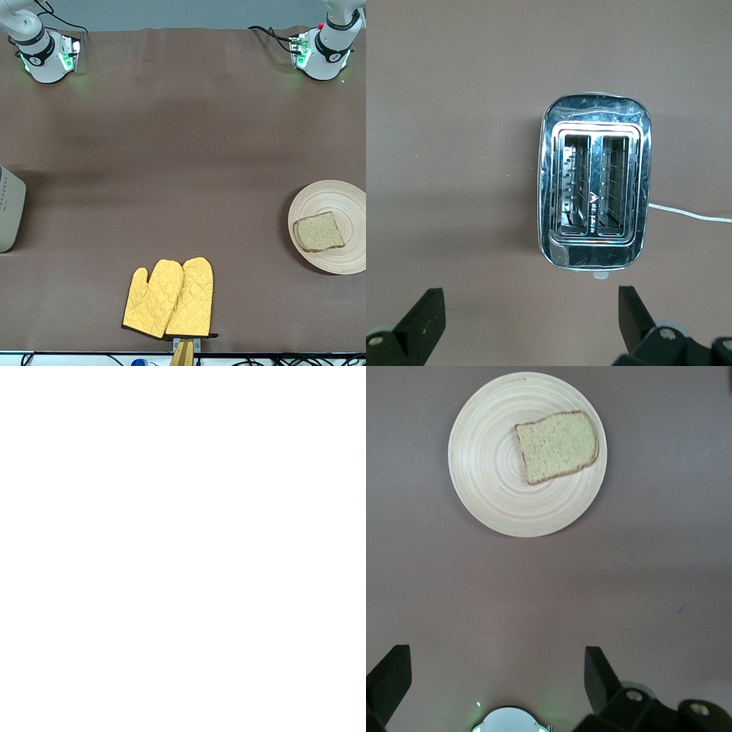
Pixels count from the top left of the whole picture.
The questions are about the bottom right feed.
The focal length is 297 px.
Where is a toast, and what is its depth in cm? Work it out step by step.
Position in the image: (557, 445)
Edges: (522, 455), (597, 434)
Apparent span = √((597 − 522)² + (455 − 434)²) = 78 px
Actual span ≈ 14.5 cm
Distance from the camera = focal length × actual span ÷ apparent span = 297 × 14.5 ÷ 78 = 55.2 cm
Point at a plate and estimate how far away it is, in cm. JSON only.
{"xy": [490, 464], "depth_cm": 59.5}
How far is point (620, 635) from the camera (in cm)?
66.1
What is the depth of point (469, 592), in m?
0.661
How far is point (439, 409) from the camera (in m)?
0.592
